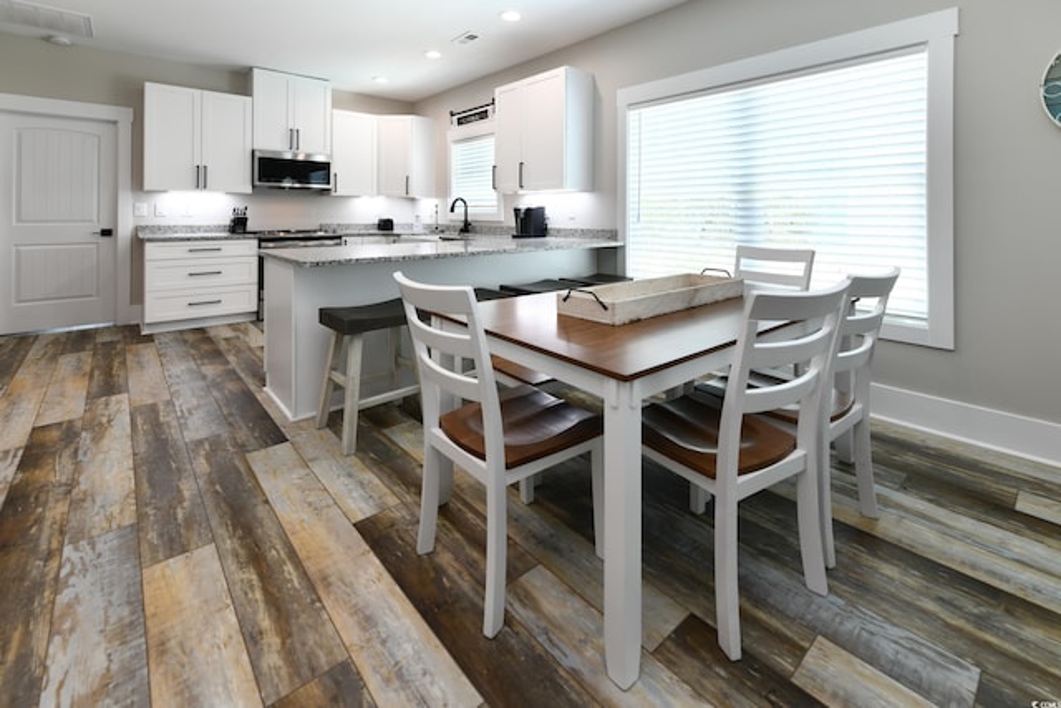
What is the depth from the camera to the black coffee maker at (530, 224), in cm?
483.6
